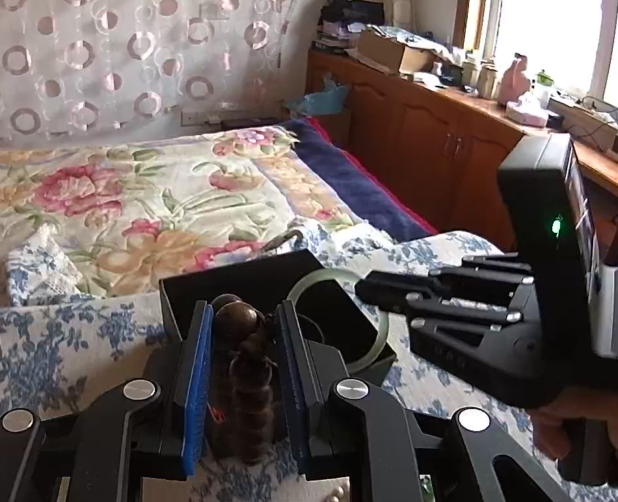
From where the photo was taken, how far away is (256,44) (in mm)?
1934

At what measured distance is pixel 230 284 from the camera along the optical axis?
12.30 inches

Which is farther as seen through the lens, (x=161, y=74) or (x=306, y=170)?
(x=161, y=74)

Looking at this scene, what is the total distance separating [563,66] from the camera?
1.431m

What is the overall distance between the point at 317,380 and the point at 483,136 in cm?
150.4

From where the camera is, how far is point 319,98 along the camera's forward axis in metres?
1.851

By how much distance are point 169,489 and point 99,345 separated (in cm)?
13.6

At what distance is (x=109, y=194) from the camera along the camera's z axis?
991 millimetres

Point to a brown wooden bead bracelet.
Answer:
(246, 376)

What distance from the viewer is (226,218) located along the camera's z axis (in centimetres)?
98.0

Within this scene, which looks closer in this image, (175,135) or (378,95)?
(378,95)

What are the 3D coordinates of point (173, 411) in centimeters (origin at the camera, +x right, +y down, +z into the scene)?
(-2.5, 3.2, 7.1)

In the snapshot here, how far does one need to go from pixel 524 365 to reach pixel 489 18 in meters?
2.138

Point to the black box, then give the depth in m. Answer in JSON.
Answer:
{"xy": [246, 276], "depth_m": 0.317}

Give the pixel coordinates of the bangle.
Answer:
(318, 279)

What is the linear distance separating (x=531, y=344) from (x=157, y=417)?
0.554ft

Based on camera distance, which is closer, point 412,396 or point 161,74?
point 412,396

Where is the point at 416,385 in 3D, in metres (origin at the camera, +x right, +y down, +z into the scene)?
(0.090, 0.110, 0.309)

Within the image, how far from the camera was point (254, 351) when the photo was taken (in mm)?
120

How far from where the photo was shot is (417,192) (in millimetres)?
1716
